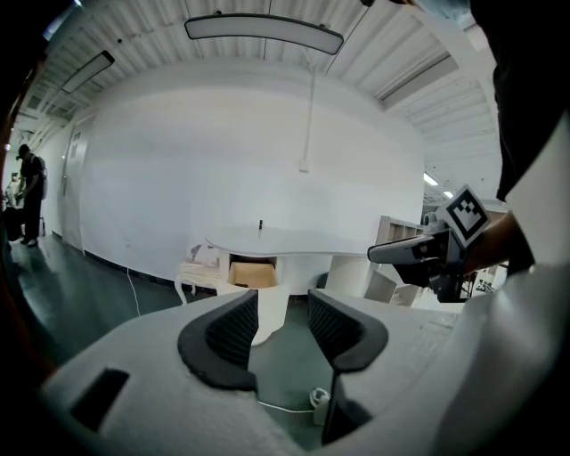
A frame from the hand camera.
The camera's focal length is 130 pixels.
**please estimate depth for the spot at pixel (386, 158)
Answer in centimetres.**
Estimated at 128.5 centimetres.

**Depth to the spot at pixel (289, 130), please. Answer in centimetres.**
Maybe 106.4 centimetres.

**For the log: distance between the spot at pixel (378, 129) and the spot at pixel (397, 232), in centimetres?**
Estimated: 129.6 centimetres.

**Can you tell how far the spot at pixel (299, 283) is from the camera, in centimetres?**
Maybe 130.0 centimetres.

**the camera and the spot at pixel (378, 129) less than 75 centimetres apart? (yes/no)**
No

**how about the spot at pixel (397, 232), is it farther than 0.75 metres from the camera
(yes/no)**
Yes

